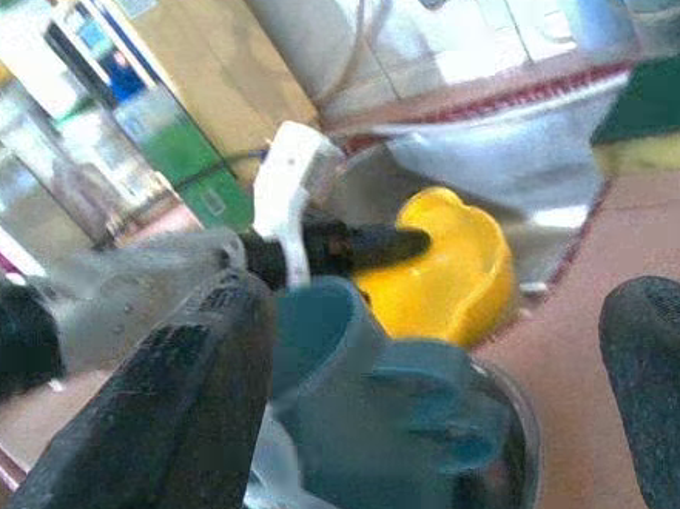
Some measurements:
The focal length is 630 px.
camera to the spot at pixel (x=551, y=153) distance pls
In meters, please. 0.567 m.
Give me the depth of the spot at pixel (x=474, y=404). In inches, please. 7.8 in.
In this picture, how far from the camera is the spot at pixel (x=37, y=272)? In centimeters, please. 32.3 cm.
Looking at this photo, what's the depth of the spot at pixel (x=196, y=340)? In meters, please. 0.077 m.
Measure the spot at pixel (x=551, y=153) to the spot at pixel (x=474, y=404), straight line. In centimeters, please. 42.6 cm.
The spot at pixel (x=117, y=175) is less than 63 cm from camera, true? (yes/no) No.
